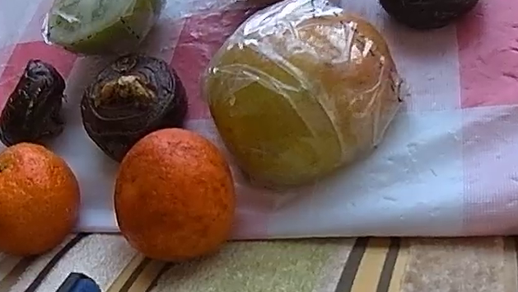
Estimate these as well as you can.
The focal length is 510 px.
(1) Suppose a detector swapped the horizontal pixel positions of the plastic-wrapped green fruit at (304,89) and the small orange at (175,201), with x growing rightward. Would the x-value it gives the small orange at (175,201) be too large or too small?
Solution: Too large.
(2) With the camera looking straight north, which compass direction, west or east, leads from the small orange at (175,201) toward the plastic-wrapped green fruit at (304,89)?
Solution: East.
